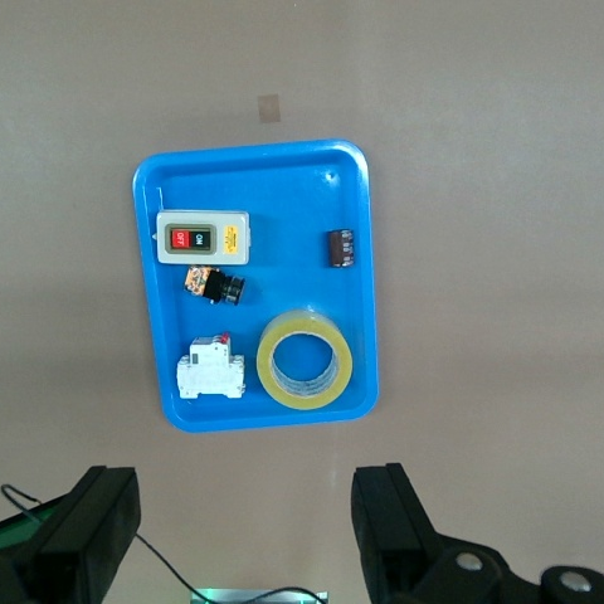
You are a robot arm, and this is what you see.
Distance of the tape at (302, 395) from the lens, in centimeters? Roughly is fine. I'd say 58 centimeters.
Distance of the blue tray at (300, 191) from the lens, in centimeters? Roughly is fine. I'd say 57 centimeters.
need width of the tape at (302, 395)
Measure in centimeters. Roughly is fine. 11 centimeters wide.
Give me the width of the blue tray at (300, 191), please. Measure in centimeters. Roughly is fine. I'd say 26 centimeters.
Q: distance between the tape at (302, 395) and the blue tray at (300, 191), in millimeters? approx 240 millimeters
